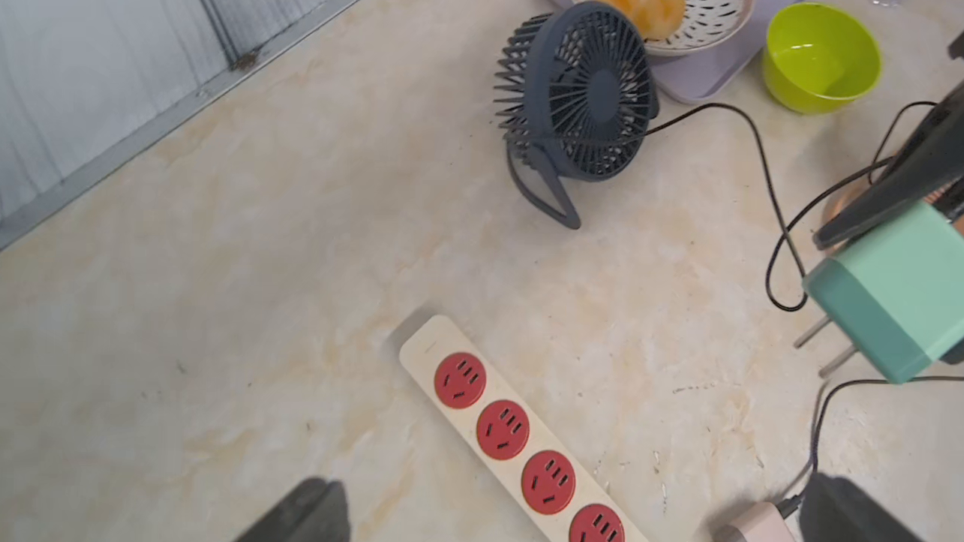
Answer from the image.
<question>In the end effector's frame, what displacement reaches the power strip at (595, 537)?</question>
<answer>Move the gripper 1.0 inches right, 9.5 inches down and 5.4 inches forward.</answer>
<question>By how much, and which way, is the mint-green plug adapter off to the side of the gripper?</question>
<answer>Estimate: 4.2 inches right.</answer>
<question>Sideways move to line up with the dark fan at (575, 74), please.</question>
<answer>That's 0.6 inches right.</answer>
<question>How far must you still advance to be level with the mint-green plug adapter?</question>
<answer>2.5 inches in the pointing direction.</answer>
